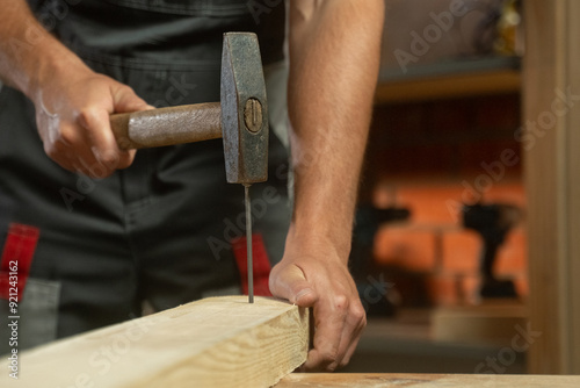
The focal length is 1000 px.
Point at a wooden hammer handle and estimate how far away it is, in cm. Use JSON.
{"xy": [167, 126], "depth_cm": 79.2}
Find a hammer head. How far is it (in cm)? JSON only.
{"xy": [244, 109], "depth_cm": 73.0}
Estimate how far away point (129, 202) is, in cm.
92.1
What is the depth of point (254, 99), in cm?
73.4
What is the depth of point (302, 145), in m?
0.938
